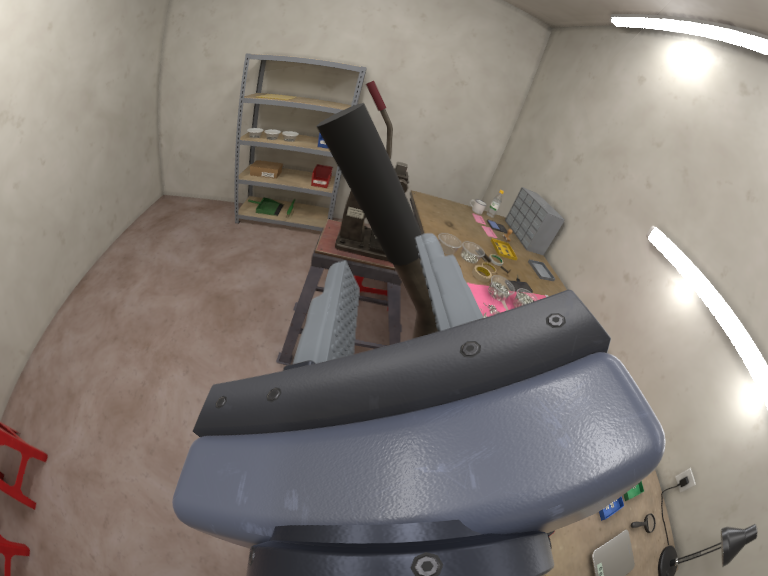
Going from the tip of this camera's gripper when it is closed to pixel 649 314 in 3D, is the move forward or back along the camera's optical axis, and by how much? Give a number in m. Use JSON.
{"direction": "forward", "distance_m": 0.794}

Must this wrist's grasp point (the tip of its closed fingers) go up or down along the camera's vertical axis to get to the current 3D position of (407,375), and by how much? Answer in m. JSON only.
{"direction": "down", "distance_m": 0.032}

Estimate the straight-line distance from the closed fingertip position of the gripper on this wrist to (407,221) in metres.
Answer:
0.046

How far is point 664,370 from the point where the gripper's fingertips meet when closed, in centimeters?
144.1

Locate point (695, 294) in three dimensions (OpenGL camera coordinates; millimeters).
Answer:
(1306, -27, -709)

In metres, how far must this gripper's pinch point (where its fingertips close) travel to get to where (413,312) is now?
2.012

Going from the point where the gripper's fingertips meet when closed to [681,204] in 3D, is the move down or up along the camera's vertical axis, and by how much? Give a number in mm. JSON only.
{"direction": "up", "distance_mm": 368}

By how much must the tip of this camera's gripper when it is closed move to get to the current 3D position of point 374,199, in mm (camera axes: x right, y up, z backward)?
(-7, 41, -14)

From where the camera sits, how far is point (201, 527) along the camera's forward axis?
0.041m

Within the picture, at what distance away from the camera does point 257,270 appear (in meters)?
2.035

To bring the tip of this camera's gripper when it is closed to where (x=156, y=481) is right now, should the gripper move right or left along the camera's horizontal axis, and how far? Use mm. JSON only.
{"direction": "left", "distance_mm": 1054}

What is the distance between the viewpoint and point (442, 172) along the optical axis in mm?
2594

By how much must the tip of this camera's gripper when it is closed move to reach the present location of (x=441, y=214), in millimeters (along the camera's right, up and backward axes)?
(360, 449, -1605)

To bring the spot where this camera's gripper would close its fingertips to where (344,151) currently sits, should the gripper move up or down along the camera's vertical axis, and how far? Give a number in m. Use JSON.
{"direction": "up", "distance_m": 0.063}

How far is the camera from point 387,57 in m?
1.854

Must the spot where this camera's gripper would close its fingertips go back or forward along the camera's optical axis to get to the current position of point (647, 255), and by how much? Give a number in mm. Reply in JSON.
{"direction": "forward", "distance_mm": 834}

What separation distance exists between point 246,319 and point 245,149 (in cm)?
167.4

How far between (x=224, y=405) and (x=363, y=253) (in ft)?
3.913

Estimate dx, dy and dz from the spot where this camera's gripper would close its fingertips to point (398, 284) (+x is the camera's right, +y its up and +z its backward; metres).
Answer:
(0.064, 0.003, -1.138)

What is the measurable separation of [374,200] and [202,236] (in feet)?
8.357
